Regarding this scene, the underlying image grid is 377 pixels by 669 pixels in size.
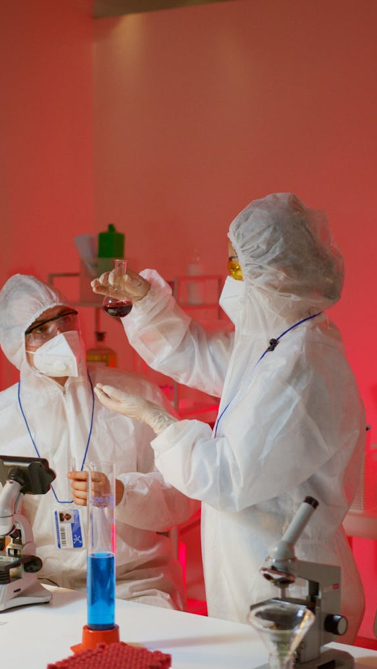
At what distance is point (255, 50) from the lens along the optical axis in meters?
4.28

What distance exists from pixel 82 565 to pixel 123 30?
116 inches

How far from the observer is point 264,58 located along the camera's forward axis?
14.0 feet

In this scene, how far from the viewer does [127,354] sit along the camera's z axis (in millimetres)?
4752

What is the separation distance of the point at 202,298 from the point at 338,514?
1.98 meters

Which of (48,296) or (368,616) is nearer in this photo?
(48,296)

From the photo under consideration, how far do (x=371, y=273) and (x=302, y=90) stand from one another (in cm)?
87

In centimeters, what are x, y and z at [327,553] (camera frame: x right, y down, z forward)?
(33, 53, 226)

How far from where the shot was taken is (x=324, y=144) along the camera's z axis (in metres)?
4.13

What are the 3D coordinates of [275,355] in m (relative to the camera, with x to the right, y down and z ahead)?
(0.21, 0.05, 2.24)

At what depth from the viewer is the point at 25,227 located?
4304mm

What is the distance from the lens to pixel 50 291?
9.73ft

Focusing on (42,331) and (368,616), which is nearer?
(42,331)

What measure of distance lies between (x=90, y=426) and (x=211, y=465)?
0.85m

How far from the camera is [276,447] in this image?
210cm

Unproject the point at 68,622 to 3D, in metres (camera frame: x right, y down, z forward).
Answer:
(-0.27, 0.65, 2.11)

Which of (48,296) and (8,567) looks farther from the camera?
(48,296)

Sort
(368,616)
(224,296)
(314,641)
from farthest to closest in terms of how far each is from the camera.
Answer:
(368,616) > (224,296) > (314,641)

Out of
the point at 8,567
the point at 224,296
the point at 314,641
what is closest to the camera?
the point at 314,641

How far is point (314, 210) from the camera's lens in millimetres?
2451

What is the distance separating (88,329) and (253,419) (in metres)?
2.77

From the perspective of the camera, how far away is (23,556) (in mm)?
2291

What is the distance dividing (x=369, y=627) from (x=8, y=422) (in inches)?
82.8
